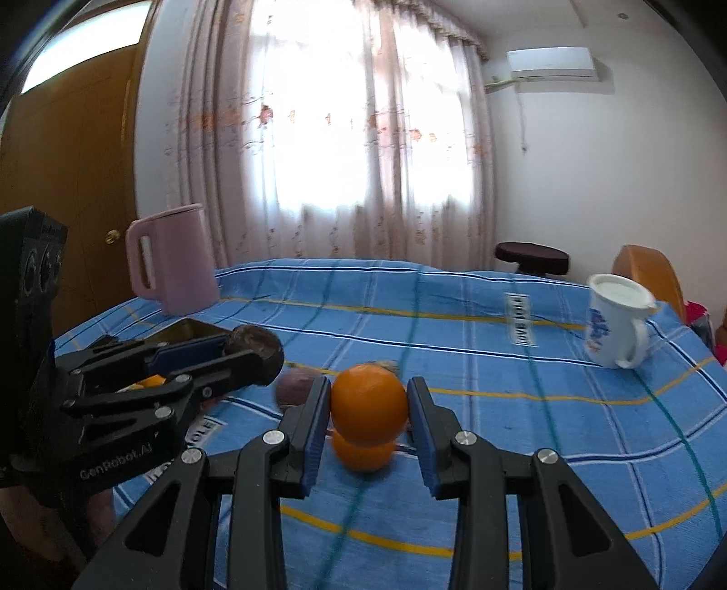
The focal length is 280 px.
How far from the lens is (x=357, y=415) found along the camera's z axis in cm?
10.8

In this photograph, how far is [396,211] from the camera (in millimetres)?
1549

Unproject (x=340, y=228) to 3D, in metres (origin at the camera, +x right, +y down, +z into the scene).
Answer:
(-0.133, -0.430, 1.387)

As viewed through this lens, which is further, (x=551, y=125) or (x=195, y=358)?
(x=551, y=125)

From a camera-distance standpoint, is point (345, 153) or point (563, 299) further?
point (345, 153)

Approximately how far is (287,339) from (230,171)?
97.3cm

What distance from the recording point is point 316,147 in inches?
45.79

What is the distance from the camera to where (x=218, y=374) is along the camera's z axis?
12.0 cm

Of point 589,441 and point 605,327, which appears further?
point 605,327

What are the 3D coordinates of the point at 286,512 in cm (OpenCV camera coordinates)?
(-5.3, 13.4, 14.6)

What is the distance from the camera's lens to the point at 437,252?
1923 mm

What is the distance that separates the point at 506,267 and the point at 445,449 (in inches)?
95.95

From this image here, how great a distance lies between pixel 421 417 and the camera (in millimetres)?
91

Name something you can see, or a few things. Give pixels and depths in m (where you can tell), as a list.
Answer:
- white enamel mug (615, 317)
- blue checked cloth (500, 430): 0.199 m
- dark stool (531, 256): 1.696 m
- purplish fruit (296, 387): 0.213 m
- pink jug (175, 261): 0.446 m

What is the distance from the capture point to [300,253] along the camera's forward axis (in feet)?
4.279

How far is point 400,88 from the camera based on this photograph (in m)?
1.278

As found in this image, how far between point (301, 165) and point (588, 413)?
134.9cm

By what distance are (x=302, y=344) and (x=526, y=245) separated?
2.185 metres
